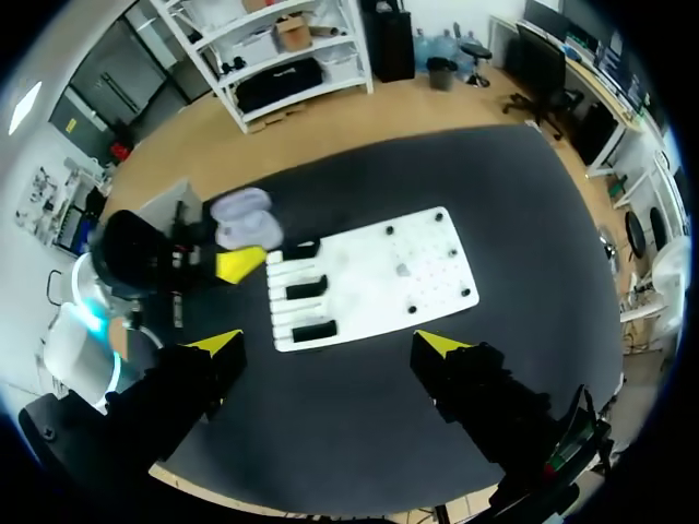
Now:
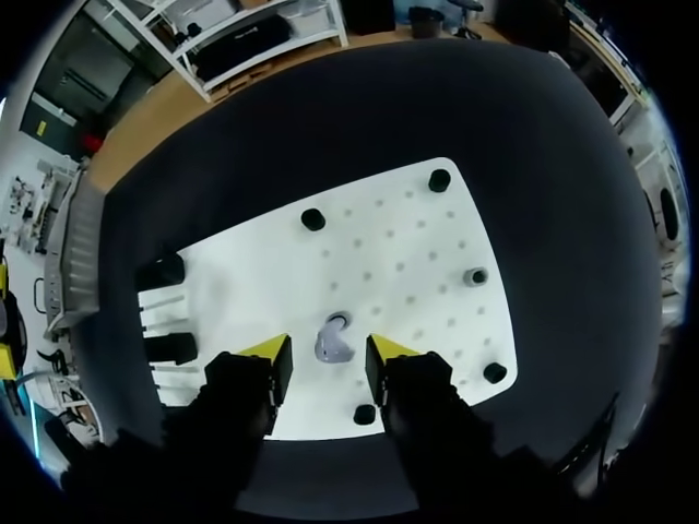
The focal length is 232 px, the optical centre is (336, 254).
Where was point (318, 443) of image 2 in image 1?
[388, 340]
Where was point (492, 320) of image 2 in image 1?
[463, 274]
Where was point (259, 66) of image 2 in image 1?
[294, 105]
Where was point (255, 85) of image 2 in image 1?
[344, 154]
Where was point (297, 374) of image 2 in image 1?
[382, 297]
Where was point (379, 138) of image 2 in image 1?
[415, 199]
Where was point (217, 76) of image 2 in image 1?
[256, 110]
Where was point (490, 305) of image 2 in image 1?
[462, 268]
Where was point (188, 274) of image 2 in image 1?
[319, 255]
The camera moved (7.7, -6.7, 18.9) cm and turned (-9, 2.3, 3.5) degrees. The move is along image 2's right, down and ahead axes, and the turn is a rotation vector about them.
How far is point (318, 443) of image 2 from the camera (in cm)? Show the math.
Match in image 1: (388, 340)
Lens distortion: too large to triangulate
Estimated depth ≈ 12.1 cm
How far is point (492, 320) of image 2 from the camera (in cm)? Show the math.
Match in image 1: (463, 274)
Lens distortion: too large to triangulate
Estimated depth ≈ 11.0 cm
